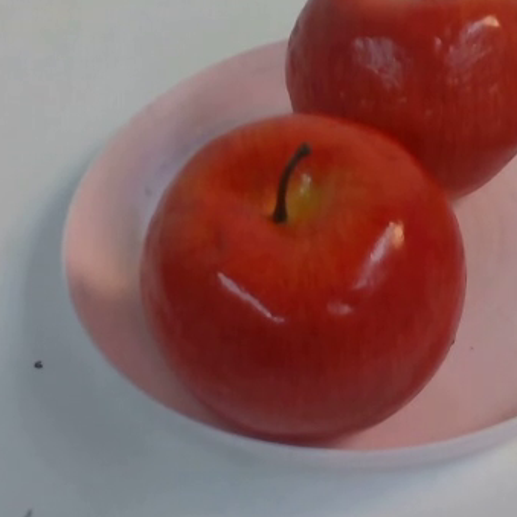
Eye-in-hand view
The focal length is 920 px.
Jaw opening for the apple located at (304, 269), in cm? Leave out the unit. 8.1
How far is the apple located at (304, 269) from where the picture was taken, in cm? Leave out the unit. 20.7
